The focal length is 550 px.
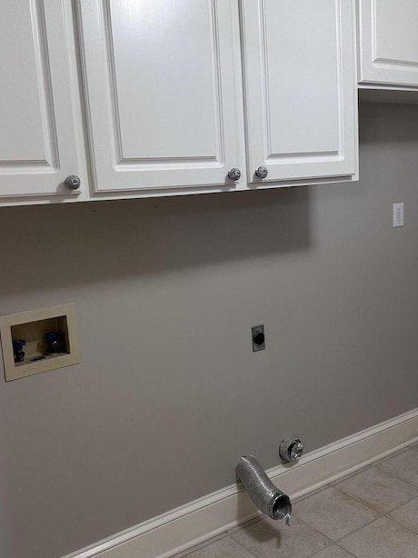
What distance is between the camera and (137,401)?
1.87m

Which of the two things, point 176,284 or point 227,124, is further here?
point 176,284

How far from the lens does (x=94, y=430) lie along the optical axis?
1.79 metres

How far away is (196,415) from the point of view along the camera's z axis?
2.00m

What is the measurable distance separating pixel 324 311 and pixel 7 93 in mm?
1538

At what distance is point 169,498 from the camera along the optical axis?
1.97 m

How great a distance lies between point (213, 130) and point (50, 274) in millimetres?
650

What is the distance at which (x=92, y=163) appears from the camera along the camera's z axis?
1364 millimetres

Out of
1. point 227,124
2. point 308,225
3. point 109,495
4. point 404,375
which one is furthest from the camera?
point 404,375

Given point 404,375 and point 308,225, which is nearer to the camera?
point 308,225

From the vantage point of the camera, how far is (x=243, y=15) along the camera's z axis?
1.54 metres

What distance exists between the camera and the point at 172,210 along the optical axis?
73.2 inches

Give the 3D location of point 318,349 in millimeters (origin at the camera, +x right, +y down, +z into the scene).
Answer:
(457, 293, 2310)

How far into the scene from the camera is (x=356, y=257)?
7.84ft

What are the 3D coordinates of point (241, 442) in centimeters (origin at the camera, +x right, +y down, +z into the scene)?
(12, 63, 213)

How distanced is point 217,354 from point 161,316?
289mm

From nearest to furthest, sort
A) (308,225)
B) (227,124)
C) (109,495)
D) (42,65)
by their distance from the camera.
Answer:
(42,65) < (227,124) < (109,495) < (308,225)

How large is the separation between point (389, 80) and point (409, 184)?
0.73m

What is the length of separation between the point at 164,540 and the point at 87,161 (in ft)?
4.44

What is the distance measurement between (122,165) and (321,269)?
44.9 inches

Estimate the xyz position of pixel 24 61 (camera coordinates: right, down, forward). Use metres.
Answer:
(-0.43, -0.50, 1.25)

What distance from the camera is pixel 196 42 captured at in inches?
58.1

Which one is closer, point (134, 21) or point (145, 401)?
point (134, 21)
